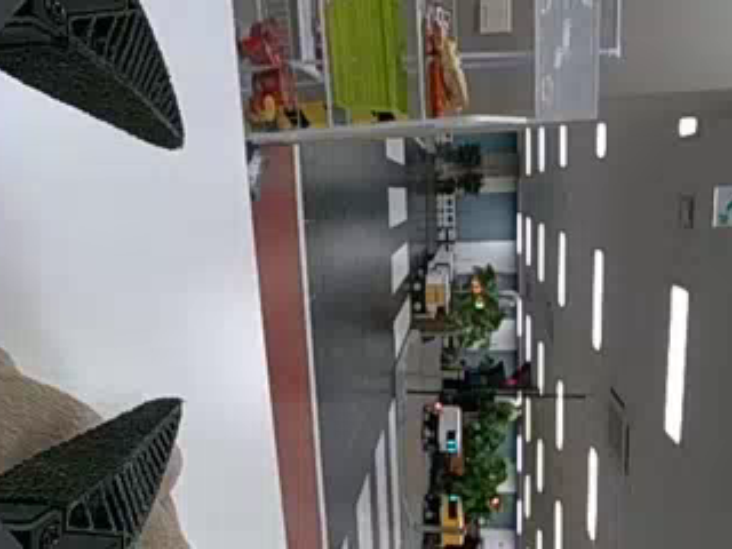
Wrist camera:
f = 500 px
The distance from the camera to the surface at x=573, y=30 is 150 centimeters.
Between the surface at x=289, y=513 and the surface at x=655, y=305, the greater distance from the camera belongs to the surface at x=655, y=305.
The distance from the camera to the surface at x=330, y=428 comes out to 374 centimeters.
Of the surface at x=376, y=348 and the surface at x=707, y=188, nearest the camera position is the surface at x=707, y=188.
